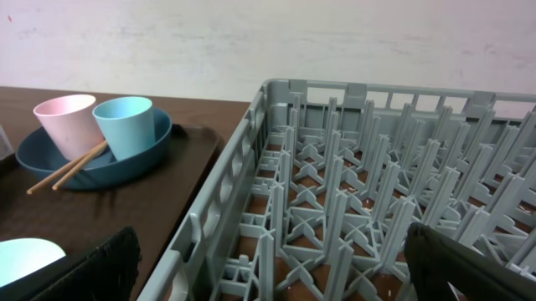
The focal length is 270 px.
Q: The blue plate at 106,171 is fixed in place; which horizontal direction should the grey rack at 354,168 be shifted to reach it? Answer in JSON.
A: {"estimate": "left"}
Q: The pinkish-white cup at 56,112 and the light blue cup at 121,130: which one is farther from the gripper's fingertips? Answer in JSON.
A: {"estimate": "pinkish-white cup"}
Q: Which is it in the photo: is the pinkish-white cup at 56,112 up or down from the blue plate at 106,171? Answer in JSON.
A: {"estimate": "up"}
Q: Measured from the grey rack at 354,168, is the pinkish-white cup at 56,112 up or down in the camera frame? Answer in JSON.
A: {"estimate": "up"}
